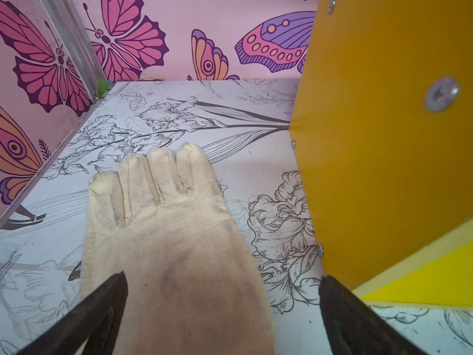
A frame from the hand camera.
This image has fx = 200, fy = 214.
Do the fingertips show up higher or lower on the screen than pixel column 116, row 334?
higher
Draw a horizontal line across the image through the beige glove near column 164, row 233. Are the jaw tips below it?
yes
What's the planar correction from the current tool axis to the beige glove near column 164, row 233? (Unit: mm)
50 mm to the left, 39 mm down
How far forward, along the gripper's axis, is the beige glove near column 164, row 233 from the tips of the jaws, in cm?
~7.8 cm
